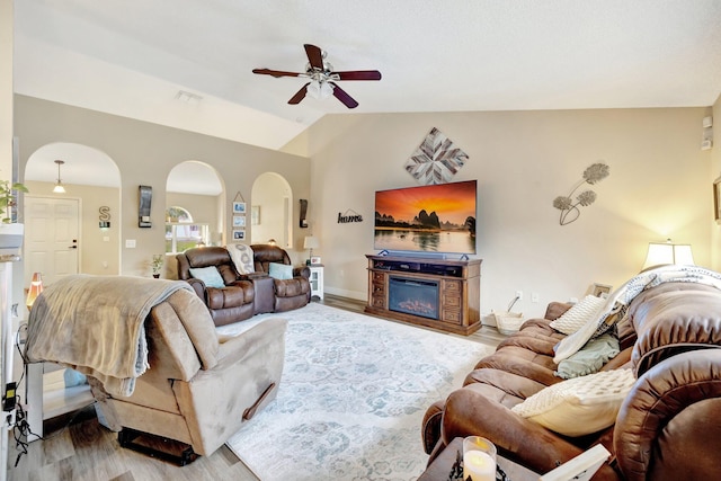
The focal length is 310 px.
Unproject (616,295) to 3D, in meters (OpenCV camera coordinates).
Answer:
(1.49, 0.32, 1.82)

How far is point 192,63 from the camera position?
3.87 m

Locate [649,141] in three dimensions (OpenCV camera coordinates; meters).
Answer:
(3.05, -1.05, 3.29)

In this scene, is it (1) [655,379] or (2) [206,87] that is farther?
(2) [206,87]

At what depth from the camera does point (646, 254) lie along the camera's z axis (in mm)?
3328

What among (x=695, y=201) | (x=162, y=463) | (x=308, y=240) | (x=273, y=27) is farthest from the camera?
(x=308, y=240)

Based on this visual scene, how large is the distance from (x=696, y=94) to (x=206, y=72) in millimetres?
5209

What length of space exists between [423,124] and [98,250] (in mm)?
7930

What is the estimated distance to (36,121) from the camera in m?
3.68

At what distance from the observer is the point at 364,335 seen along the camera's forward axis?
380 centimetres

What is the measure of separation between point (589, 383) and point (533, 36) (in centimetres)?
228

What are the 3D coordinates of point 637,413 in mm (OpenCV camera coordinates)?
(696, 437, 787)

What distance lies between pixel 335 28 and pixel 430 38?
0.77m

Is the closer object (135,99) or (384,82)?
(384,82)

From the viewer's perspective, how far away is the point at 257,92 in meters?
4.76

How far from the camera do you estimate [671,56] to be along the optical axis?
2.21 metres

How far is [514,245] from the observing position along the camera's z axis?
4.14 metres

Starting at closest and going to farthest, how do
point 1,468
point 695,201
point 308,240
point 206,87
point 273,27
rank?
point 1,468 → point 273,27 → point 695,201 → point 206,87 → point 308,240

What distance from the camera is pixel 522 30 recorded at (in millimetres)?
2182

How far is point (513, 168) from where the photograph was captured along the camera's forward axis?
412 centimetres

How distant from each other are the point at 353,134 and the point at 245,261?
3021 mm

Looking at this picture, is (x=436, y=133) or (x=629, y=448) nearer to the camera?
(x=629, y=448)

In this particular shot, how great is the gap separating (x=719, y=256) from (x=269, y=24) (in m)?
4.41
